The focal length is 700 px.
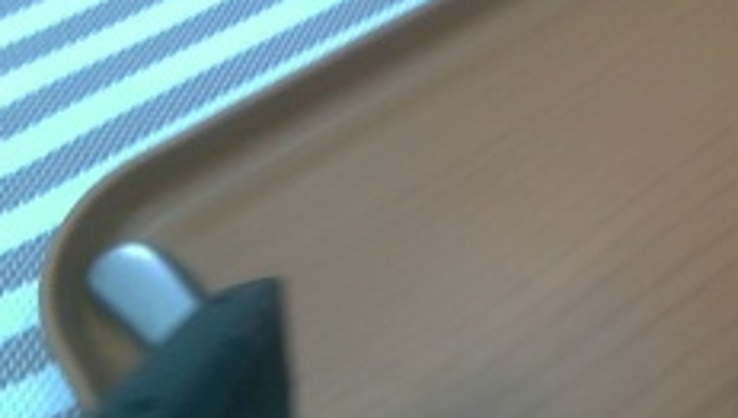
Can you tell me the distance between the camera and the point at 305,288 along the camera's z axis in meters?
0.154

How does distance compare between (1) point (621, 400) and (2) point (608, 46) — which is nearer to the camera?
(1) point (621, 400)

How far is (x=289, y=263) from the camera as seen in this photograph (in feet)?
0.520

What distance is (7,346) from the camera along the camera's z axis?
0.512 ft

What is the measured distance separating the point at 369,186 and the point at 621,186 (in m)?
0.060

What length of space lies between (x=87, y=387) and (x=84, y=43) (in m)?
0.112

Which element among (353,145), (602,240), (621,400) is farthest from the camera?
(353,145)

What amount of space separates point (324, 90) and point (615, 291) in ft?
0.285

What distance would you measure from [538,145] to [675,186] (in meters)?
0.035

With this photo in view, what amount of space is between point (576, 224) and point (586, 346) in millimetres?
30

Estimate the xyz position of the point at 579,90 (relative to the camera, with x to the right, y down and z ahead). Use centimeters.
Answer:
(5.5, -3.1, 18.0)

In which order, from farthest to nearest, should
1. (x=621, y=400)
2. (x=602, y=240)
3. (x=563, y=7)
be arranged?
(x=563, y=7) > (x=602, y=240) > (x=621, y=400)

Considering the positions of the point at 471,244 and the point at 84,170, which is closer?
the point at 471,244

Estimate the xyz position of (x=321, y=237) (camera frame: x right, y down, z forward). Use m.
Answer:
(-0.010, 0.007, 0.161)

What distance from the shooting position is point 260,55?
0.201m

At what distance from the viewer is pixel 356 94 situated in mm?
182

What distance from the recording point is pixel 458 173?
16.8 centimetres

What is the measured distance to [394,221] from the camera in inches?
6.38

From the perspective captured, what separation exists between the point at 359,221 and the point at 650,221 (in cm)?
6.8

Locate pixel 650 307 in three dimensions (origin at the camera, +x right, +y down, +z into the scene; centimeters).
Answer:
(6.1, 2.1, 14.4)

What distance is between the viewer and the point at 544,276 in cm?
15.1

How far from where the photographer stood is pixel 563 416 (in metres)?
0.133

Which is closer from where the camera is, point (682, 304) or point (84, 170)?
point (682, 304)
